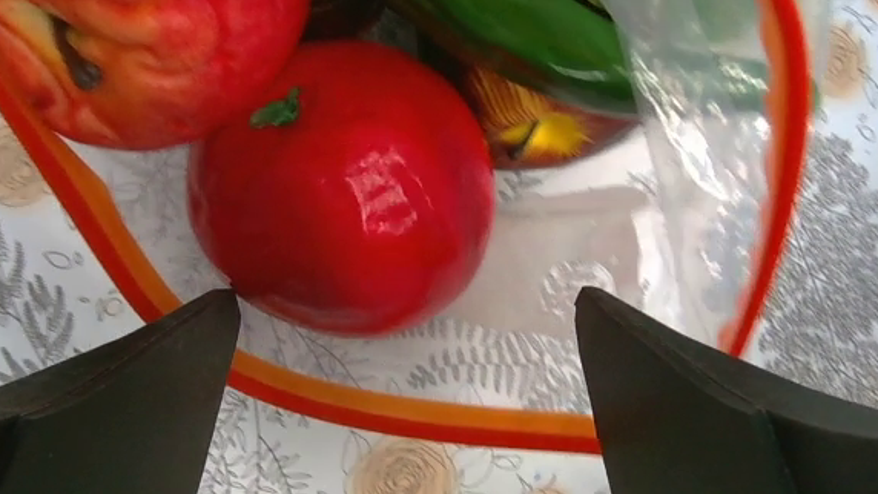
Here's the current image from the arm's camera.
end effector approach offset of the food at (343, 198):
5 mm
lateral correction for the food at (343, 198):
left
